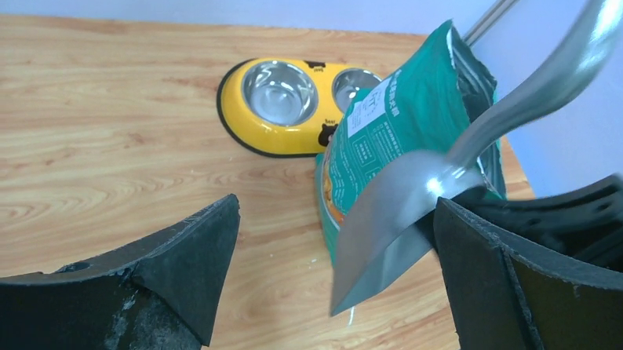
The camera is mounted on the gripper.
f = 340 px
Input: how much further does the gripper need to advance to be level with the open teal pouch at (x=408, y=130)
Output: Approximately 15.4 centimetres
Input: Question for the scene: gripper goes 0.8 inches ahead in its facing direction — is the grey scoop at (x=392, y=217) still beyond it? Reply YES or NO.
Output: NO
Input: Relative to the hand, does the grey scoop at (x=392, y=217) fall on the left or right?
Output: Right
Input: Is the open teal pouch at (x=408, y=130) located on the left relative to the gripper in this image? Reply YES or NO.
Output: NO
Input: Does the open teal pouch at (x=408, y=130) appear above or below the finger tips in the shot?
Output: Above
